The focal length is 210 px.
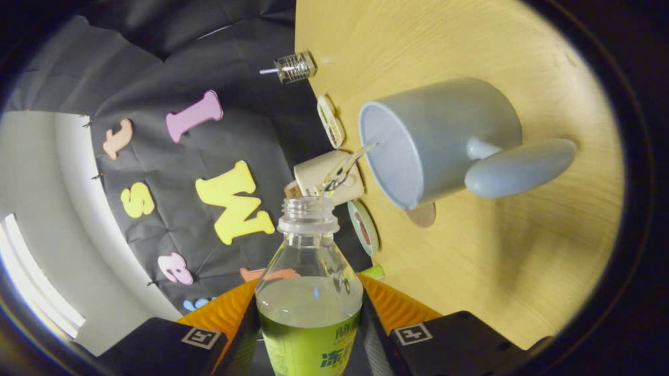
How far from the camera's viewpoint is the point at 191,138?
2.353 feet

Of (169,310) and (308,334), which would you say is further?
(169,310)

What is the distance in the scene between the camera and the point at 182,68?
24.48 inches

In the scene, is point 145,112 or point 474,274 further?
point 145,112

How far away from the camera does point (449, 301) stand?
0.882 feet

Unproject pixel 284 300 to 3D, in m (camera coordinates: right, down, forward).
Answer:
(-0.022, 0.062, 0.087)

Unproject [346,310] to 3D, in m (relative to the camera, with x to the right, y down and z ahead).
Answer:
(0.008, 0.069, 0.088)

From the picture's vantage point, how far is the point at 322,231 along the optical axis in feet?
0.34

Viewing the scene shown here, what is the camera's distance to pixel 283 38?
0.64m

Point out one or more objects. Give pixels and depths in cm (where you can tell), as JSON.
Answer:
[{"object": "clear glass jar", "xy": [296, 67]}, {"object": "cream-coloured container", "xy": [322, 174], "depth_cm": 47.6}, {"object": "pale wooden table", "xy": [476, 292]}]

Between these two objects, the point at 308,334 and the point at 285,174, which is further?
the point at 285,174

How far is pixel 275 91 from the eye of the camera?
702mm

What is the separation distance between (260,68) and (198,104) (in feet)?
1.01

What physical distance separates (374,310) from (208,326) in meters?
0.08

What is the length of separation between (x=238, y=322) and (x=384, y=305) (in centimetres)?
7.2

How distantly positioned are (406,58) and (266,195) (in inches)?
28.66

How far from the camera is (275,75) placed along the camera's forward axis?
68.6cm

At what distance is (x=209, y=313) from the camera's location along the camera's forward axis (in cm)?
7.3
